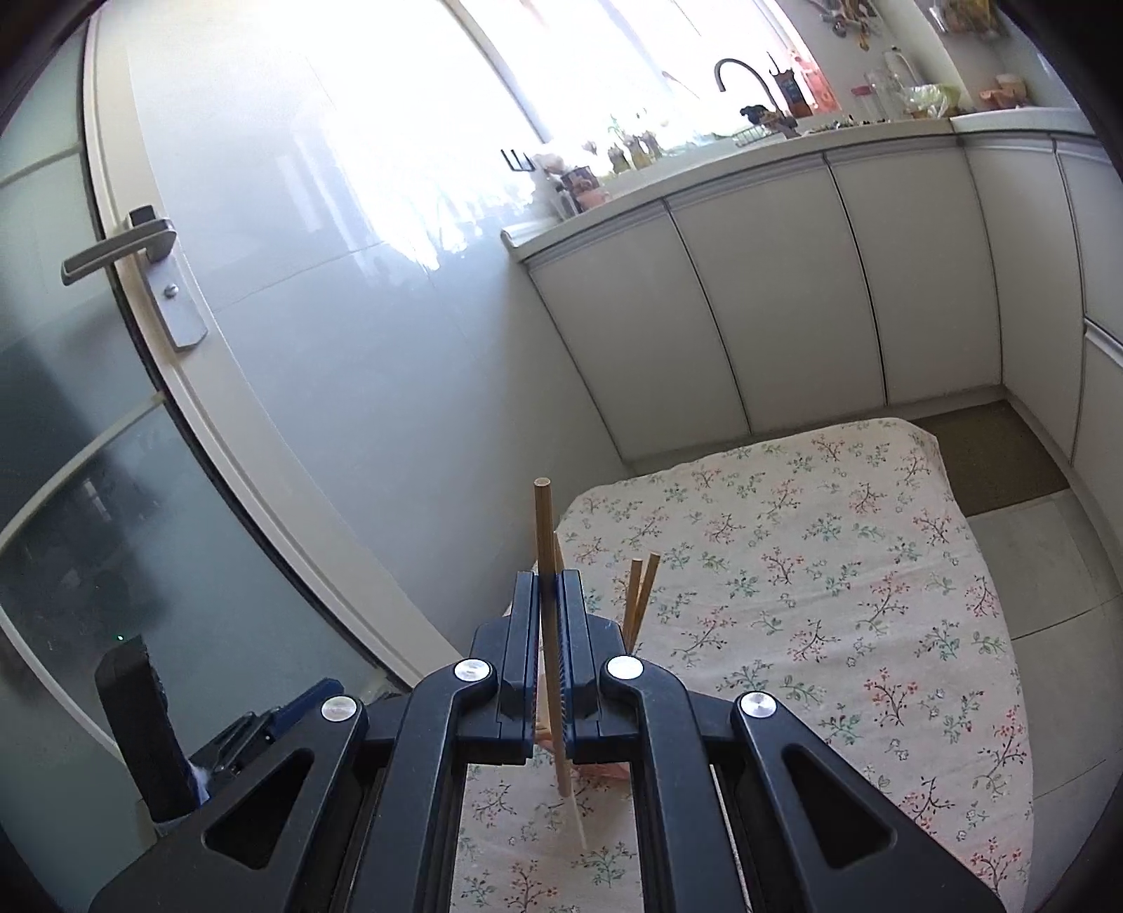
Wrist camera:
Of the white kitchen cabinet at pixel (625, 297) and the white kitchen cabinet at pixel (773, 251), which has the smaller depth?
The white kitchen cabinet at pixel (773, 251), by the look of it.
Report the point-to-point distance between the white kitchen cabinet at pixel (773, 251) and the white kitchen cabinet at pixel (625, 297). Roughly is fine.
Best guess: 0.39 m.
